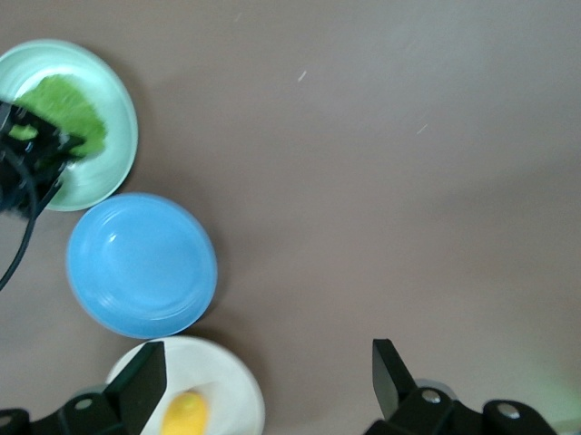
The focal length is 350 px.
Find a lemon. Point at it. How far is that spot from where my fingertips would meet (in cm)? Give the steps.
Where the fingertips would meet: at (269, 346), depth: about 16.4 cm
Lemon: at (184, 413), depth: about 45.9 cm
Ahead = object depth - fingertip depth = 45.9 - 16.4 = 29.5 cm
Right of the fingertips: about -13.2 cm
Down from the fingertips: about 19.8 cm
Straight-line distance = sqrt(ahead^2 + right^2 + down^2) = sqrt(29.5^2 + (-13.2)^2 + 19.8^2) = 37.9 cm
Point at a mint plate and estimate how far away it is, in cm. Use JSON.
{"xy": [109, 172], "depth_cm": 43.9}
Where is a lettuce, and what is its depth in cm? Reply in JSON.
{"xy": [64, 104], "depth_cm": 42.1}
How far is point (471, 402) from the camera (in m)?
0.50
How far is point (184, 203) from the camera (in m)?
0.46
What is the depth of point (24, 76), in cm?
42.0
